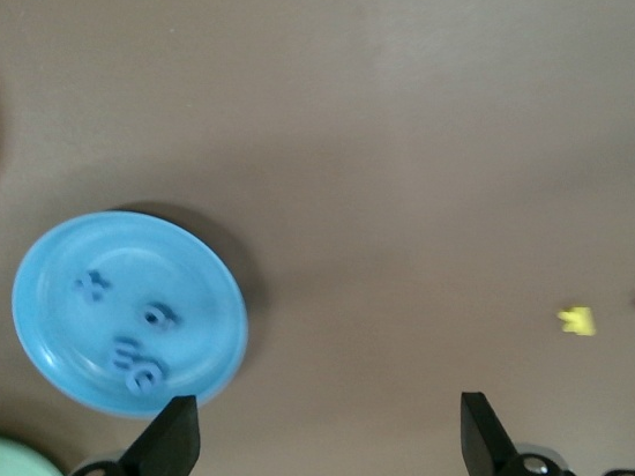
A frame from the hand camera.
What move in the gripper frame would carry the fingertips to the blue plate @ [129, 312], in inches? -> left by 7.8 in, down by 1.4 in, forward by 9.6 in
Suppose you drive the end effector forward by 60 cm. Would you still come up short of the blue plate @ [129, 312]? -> nope
